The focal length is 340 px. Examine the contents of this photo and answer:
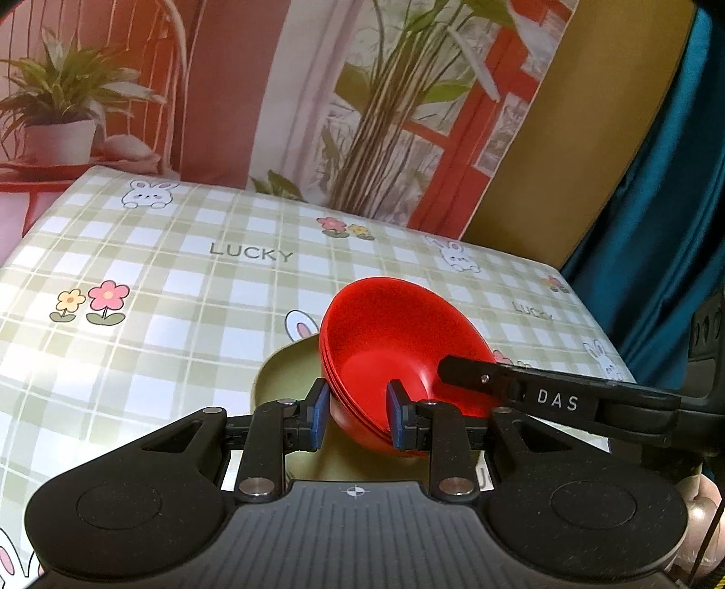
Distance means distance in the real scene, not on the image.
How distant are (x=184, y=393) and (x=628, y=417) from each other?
10.22 inches

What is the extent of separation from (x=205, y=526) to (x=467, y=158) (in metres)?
0.563

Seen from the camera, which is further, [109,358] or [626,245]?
[626,245]

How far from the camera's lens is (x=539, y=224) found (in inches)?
24.14

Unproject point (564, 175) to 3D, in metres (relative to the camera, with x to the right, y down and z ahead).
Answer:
(0.403, -0.253, 0.533)

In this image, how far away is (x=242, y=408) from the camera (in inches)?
8.87

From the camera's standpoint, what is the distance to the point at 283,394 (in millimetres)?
213

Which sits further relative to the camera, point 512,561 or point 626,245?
point 626,245

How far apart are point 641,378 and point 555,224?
371mm

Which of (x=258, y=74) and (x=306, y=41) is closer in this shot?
(x=306, y=41)

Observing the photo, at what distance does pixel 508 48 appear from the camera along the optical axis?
352 mm

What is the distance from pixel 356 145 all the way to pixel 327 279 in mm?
233

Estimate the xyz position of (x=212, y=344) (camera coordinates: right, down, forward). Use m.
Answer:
(-0.117, 0.031, 0.255)

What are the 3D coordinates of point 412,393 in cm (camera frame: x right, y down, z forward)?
(3.4, 5.5, 20.4)

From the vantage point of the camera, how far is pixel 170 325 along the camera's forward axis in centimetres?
25.0

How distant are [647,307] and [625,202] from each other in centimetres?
22.7

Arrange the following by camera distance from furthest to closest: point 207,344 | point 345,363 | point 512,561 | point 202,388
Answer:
point 207,344, point 202,388, point 345,363, point 512,561

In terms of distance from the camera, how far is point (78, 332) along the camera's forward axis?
20.6 cm

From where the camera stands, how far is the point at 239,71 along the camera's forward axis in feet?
1.134

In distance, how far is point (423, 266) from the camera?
455mm

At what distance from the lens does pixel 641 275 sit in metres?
0.520

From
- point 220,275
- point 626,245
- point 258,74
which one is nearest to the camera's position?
point 220,275

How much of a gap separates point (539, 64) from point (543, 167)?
20.5 centimetres
